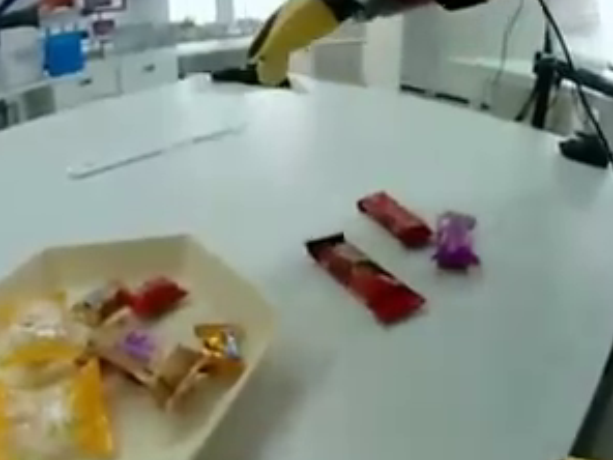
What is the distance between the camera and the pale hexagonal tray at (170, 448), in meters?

Close to 0.176 meters.

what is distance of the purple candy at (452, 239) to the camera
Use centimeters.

Roughly 33.8 centimeters from the viewpoint.

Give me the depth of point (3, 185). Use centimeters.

52.0 centimeters from the camera.

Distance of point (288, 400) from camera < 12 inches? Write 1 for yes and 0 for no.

1

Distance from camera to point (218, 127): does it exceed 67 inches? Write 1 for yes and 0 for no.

0

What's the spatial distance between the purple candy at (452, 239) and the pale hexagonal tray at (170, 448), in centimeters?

Best guess: 25.9 centimeters.

